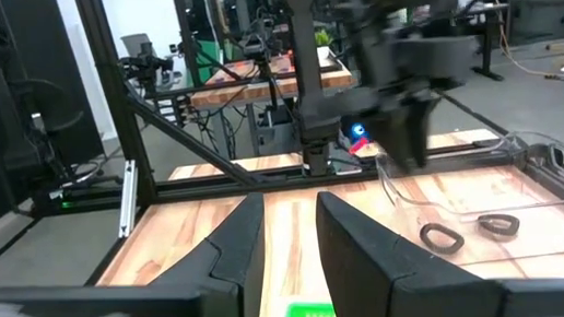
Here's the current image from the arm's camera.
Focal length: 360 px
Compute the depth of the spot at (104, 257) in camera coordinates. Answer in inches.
~23.4 in.
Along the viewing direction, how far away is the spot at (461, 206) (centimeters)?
~59.4 cm.
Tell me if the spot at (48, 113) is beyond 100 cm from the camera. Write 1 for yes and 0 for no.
1
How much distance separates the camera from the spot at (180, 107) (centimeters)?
~181.0 cm.
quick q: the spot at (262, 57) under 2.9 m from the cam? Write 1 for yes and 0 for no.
1
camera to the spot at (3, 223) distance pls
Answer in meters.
~2.566 m.
